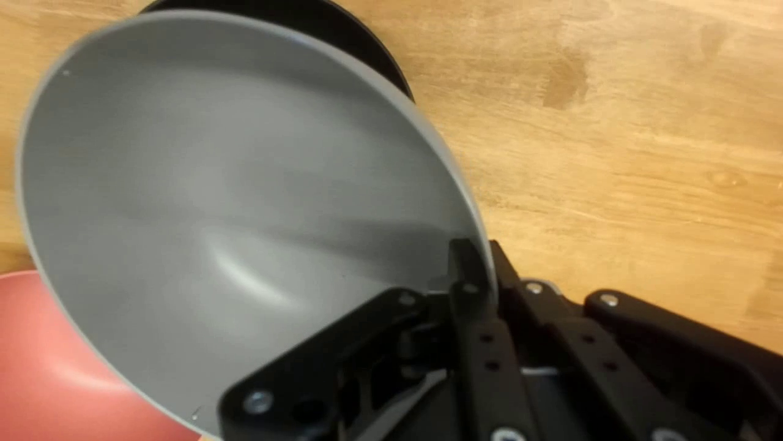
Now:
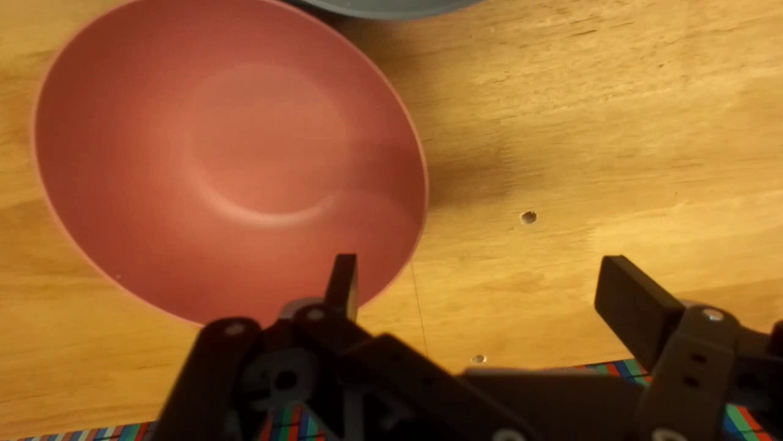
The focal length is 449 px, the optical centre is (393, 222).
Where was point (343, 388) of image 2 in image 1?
on the gripper
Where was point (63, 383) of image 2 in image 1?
out of view
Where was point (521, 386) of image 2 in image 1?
on the gripper
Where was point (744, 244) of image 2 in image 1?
out of view
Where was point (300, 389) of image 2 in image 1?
on the gripper
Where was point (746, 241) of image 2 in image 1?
out of view
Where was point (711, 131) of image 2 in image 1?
hidden
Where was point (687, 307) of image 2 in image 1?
on the gripper
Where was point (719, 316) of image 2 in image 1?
on the gripper
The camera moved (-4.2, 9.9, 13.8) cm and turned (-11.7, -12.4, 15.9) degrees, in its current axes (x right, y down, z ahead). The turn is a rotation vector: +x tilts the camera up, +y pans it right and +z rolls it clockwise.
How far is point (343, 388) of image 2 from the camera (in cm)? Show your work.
In image 1: it moves with the camera, so can't triangulate
Depth by eye ≈ 9.7 cm
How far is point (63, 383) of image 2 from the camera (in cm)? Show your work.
In image 1: out of view, so can't triangulate
Depth by eye ≈ 36.2 cm
